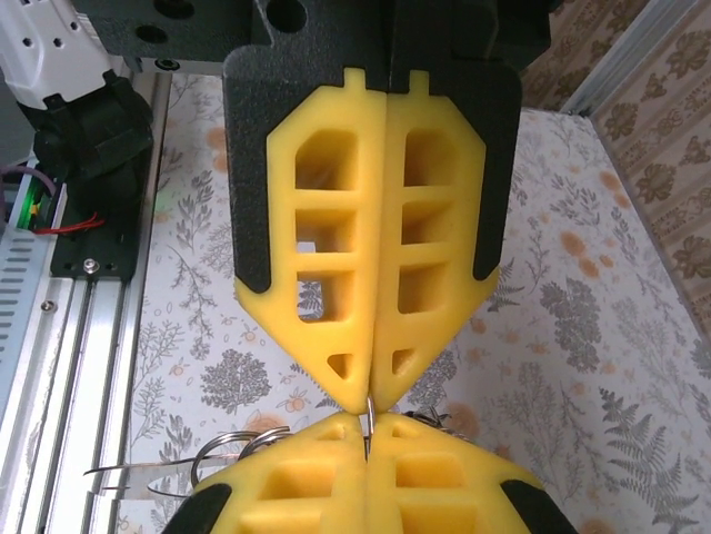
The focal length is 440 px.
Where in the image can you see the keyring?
(236, 448)

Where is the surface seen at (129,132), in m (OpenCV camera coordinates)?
(-0.196, -0.114, 0.368)

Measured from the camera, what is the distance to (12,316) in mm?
383

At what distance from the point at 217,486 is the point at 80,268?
424mm

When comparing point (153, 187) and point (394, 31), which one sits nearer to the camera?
point (394, 31)

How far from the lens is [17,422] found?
346 mm

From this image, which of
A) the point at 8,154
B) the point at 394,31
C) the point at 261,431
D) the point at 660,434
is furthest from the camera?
the point at 660,434

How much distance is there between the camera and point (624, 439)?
0.48 metres

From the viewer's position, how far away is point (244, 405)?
1.303 ft

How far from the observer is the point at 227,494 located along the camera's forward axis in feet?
0.20

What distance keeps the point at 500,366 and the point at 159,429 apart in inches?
13.84

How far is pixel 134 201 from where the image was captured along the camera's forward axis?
1.486 ft

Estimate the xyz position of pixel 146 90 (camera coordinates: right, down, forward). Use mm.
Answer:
(-271, -224, 547)

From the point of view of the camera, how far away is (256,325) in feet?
1.43

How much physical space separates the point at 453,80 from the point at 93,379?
411 millimetres

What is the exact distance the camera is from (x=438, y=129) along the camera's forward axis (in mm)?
75

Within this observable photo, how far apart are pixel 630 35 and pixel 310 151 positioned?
2.861 feet

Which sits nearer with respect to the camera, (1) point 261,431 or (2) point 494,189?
(2) point 494,189
